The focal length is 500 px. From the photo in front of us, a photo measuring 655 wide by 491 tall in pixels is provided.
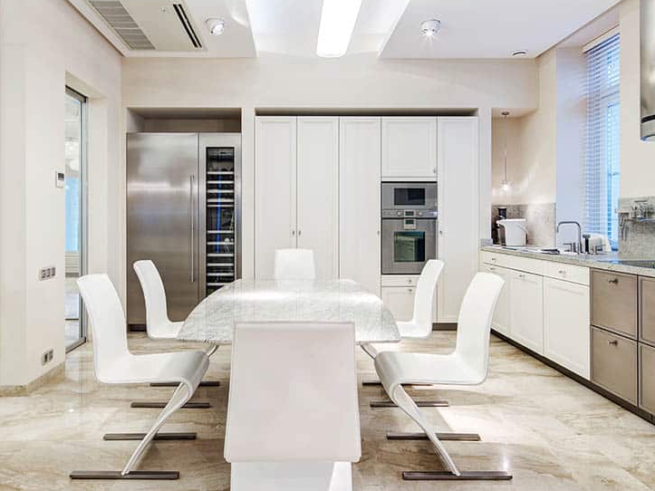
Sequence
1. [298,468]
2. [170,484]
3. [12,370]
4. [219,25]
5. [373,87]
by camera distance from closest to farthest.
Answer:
[298,468] → [170,484] → [12,370] → [219,25] → [373,87]

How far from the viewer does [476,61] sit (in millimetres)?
5216

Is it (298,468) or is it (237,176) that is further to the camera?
(237,176)

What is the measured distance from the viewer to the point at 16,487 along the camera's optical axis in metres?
2.15

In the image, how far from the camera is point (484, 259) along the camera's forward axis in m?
5.16

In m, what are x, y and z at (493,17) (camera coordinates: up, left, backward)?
(1.87, -1.36, -4.11)

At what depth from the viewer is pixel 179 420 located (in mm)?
2886

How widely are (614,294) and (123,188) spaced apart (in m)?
4.49

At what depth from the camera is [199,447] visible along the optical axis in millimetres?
2545

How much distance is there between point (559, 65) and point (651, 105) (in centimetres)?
234

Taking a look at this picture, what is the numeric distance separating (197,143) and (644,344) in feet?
13.9

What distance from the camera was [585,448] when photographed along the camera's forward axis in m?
2.55

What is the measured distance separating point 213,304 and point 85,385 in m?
1.63

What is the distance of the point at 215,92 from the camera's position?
5150 millimetres

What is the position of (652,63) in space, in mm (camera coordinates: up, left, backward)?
(1016, -1819, -2800)

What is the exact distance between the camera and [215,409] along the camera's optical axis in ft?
10.0

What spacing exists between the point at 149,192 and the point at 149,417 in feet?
9.36

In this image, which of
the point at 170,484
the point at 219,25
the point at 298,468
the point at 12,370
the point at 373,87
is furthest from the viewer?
the point at 373,87

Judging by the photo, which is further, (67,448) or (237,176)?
(237,176)

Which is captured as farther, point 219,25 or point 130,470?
point 219,25

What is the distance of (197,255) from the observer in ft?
17.1

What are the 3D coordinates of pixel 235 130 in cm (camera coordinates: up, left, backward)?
(136, 110, -594)

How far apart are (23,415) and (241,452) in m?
2.16
